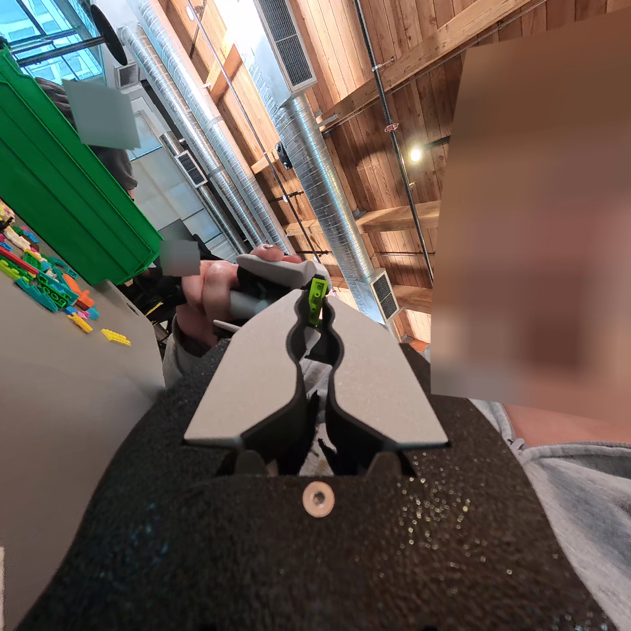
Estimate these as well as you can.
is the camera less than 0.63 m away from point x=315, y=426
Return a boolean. True
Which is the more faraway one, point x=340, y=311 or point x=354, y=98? Point x=354, y=98
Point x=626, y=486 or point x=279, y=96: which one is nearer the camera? Point x=626, y=486
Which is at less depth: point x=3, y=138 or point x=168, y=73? Point x=3, y=138
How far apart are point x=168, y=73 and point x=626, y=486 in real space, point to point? Approx. 6.174 m
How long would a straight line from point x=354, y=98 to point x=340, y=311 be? Approx. 3.068 m
